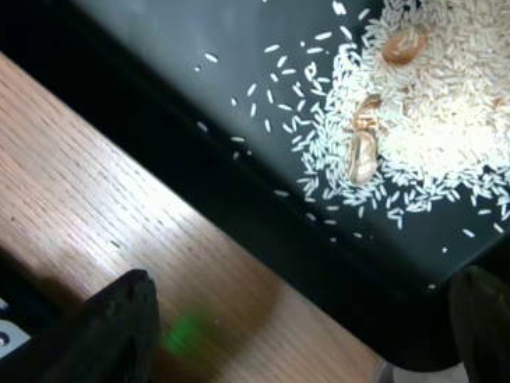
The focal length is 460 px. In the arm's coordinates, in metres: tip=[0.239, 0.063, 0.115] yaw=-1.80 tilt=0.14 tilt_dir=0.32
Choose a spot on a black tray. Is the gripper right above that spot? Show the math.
Black tray: pixel (108, 20)
Spot straight below the gripper: (317, 118)
Gap right in the image ≈ -0.096 m
Gap up in the image ≈ 0.042 m
Image right, in the arm's axes = (cos(yaw), sin(yaw)) = (cos(-1.80), sin(-1.80)) = (-0.227, -0.974)
Image up, in the arm's axes = (-sin(yaw), cos(yaw)) = (0.974, -0.227)
Move = gap right × image right + gap up × image up = -0.096 × (-0.227, -0.974) + 0.042 × (0.974, -0.227) = (0.063, 0.084) m
New position = tip + move = (0.239, 0.063) + (0.063, 0.084) = (0.302, 0.147) m
Length of the move = √(0.063² + 0.084²) = 0.105 m
Lined up (within 0.02 m)? 0.105 ≥ 0.02, so no
